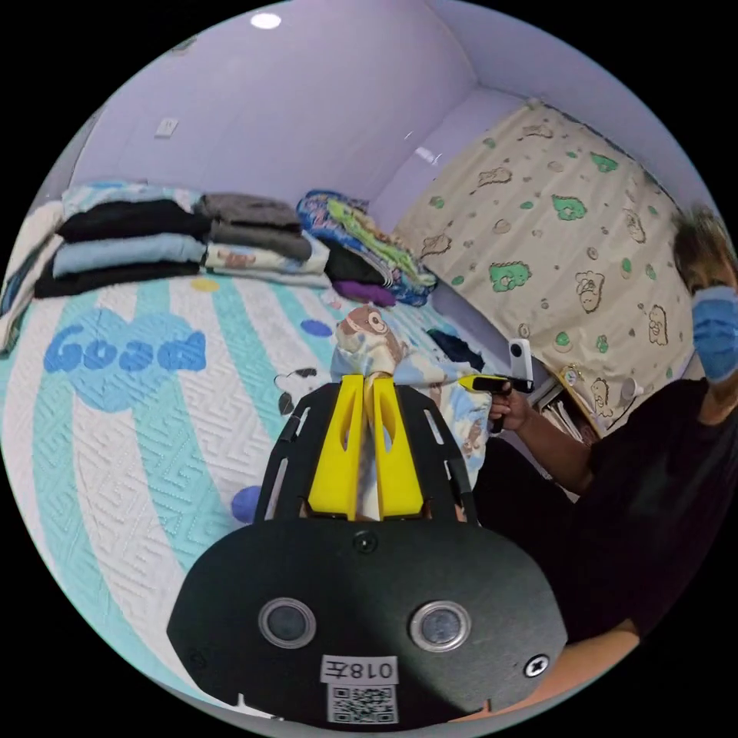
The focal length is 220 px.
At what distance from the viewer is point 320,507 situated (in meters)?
0.06

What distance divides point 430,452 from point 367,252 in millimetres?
1202

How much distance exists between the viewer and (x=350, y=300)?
75.6cm

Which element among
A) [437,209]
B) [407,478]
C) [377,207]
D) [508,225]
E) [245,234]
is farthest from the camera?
[377,207]

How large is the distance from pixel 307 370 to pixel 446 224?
1498mm

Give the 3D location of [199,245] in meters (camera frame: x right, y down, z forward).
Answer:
(-0.351, -0.265, 0.308)

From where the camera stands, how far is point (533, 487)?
43.5 centimetres

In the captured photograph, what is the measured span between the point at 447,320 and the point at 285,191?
151.4 centimetres

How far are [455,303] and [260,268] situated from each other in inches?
51.75

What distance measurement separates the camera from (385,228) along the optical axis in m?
1.55

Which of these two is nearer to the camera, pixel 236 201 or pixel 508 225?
pixel 236 201

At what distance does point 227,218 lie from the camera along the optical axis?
35.3cm

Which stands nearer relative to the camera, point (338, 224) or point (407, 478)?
point (407, 478)

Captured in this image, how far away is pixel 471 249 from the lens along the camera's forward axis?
1.17 metres

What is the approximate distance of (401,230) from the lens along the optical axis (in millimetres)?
1428

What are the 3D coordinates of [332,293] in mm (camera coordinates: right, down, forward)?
(-131, -277, 697)

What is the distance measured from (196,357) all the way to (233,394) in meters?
0.08

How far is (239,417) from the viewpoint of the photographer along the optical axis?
0.779 feet

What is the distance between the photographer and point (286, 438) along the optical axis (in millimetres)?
81

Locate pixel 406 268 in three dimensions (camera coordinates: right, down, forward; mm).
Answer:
(191, -575, 1078)

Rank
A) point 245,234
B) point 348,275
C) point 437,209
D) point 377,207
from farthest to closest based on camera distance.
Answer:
1. point 377,207
2. point 437,209
3. point 348,275
4. point 245,234

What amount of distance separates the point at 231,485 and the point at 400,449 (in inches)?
7.88

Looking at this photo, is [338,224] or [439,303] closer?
[338,224]
